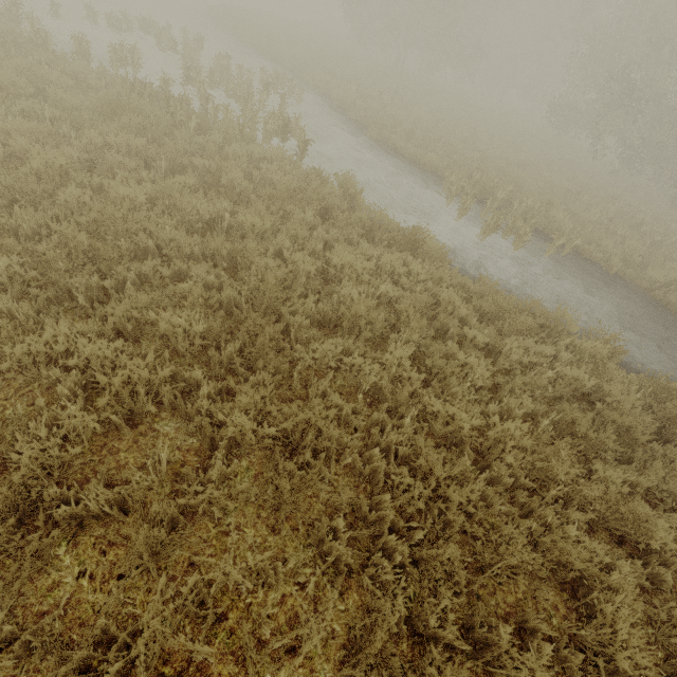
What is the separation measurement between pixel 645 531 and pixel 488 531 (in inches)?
71.8

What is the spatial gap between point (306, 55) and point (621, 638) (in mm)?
25577

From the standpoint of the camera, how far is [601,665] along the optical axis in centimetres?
280

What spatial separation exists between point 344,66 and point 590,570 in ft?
93.2

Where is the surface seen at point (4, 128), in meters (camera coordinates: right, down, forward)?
(-5.69, -3.58, 5.77)

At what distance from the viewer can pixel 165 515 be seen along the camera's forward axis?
2.78m

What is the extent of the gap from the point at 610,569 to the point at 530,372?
8.59ft

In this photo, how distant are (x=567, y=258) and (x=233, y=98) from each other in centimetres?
1232

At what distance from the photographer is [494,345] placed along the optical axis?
563cm

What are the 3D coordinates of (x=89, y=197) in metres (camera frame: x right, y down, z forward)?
(-3.75, -2.13, 5.09)

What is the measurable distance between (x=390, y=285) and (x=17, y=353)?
190 inches

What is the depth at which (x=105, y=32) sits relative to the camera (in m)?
14.4

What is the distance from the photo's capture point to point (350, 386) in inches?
177

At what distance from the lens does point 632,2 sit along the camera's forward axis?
18531 millimetres

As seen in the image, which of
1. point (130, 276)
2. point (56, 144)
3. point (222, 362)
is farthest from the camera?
point (56, 144)

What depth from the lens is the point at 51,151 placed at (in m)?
5.48

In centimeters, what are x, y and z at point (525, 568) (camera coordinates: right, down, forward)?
(193, 237, 349)

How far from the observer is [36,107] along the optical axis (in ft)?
22.0

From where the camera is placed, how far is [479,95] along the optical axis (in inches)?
1341

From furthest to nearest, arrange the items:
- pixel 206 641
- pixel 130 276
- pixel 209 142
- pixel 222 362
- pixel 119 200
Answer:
pixel 209 142 > pixel 119 200 > pixel 130 276 > pixel 222 362 > pixel 206 641

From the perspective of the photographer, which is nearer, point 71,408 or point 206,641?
point 206,641

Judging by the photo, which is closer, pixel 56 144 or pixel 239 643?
pixel 239 643
